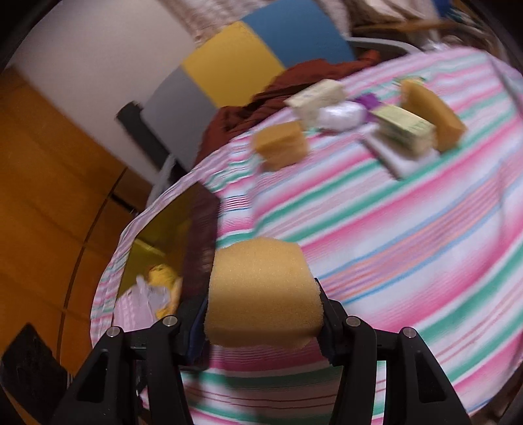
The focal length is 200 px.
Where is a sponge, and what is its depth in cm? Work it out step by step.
Location: (264, 291)
Endpoints: (208, 291), (319, 293)
Span in the image = √((319 − 208)² + (293 − 291)²) = 111 px
True span ≈ 5.2 cm
Depth = focal length × true span / span in the image = 200 × 5.2 / 111 = 9.4 cm
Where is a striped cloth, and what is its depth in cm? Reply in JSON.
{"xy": [425, 251], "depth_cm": 12.0}
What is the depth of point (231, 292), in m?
0.09
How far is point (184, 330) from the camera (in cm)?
7.3
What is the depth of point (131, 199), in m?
1.19
